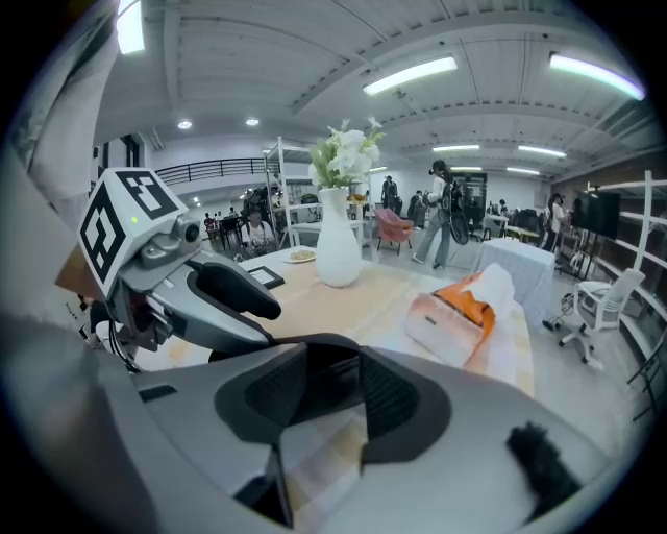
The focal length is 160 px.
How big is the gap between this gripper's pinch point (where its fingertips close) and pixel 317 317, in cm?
15.3

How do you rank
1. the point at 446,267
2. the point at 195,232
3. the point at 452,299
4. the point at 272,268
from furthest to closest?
the point at 446,267
the point at 272,268
the point at 452,299
the point at 195,232

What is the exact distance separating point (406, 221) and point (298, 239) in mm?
2175

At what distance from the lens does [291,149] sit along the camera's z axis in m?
1.814

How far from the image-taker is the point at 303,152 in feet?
6.494

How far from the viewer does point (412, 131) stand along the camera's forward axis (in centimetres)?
273.5

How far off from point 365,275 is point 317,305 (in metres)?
0.150

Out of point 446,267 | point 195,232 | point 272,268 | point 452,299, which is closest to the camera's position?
point 195,232

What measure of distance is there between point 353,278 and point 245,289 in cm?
22.5

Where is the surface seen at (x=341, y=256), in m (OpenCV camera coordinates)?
(0.010, -0.025, 0.312)

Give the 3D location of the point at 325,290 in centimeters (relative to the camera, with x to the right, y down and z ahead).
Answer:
(-2.2, 4.7, 33.3)

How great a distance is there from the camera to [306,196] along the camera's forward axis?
8.425ft

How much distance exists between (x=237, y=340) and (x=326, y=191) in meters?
0.272

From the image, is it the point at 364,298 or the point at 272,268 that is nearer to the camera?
the point at 364,298

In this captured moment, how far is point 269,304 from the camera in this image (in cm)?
16.9

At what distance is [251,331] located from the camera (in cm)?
10.8

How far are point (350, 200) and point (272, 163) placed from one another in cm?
152.1

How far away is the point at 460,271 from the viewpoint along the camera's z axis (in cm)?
205.7

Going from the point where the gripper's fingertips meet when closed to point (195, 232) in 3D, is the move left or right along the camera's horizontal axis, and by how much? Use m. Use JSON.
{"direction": "left", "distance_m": 0.128}

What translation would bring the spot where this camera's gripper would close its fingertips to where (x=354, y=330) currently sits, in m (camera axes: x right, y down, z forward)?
(0.034, 0.037, 0.114)

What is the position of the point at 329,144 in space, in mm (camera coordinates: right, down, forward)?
(-11, -207, 221)

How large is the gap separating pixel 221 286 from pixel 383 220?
3132mm

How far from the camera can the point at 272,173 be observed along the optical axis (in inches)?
83.57

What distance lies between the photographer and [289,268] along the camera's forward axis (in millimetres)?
469

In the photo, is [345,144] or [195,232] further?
[345,144]

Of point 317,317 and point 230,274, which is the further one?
point 317,317

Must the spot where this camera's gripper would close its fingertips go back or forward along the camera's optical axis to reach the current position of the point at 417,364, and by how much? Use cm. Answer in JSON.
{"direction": "back", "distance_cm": 4.3}
